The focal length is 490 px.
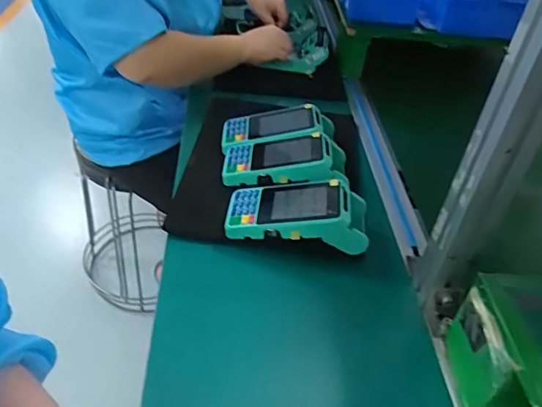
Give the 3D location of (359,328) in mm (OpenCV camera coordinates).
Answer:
(99, 139, 546)

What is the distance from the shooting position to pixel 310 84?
929 millimetres

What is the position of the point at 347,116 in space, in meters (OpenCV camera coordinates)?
(0.134, -0.154, 0.859)

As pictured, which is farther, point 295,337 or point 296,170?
point 296,170

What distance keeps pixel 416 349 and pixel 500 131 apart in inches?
9.57

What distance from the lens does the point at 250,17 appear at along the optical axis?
1040 millimetres

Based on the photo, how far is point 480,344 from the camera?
0.462 m

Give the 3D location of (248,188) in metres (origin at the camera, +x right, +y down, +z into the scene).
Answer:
(-0.029, -0.020, 0.637)

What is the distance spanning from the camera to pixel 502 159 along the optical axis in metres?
0.422

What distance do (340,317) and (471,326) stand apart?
14.2 centimetres

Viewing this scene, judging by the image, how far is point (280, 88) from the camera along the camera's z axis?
887 mm

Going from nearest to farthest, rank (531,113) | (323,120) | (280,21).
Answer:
1. (531,113)
2. (323,120)
3. (280,21)

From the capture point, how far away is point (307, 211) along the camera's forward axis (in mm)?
589

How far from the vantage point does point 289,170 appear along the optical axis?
2.108ft

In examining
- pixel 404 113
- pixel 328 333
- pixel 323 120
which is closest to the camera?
pixel 328 333

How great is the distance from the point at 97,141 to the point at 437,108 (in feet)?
2.481

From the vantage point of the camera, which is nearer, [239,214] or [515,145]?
[515,145]

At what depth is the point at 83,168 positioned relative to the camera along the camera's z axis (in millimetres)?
1099

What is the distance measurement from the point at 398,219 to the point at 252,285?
244 millimetres

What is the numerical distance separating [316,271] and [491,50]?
540mm

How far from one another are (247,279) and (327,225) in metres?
0.115

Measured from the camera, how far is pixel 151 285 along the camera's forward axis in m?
1.344

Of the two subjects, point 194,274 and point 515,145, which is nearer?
point 515,145
